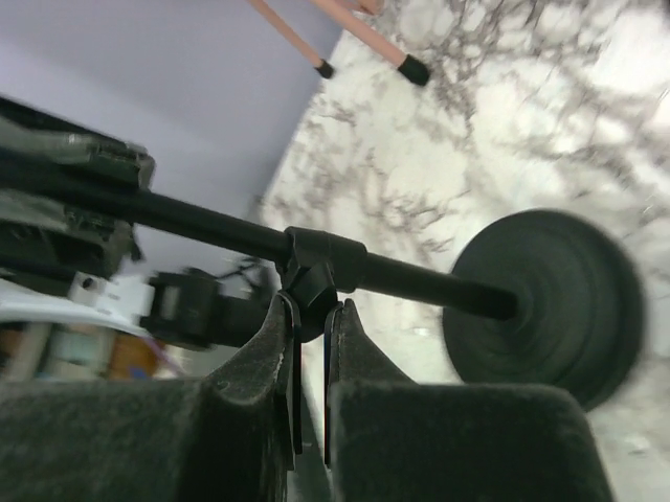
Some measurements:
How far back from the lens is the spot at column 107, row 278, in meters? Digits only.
0.180
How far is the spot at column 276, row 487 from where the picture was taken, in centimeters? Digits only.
7.1
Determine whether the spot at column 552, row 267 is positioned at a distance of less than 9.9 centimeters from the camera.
No
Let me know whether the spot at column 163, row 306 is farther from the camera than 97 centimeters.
No
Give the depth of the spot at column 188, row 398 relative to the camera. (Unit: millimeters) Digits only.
37
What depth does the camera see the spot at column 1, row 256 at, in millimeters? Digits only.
174
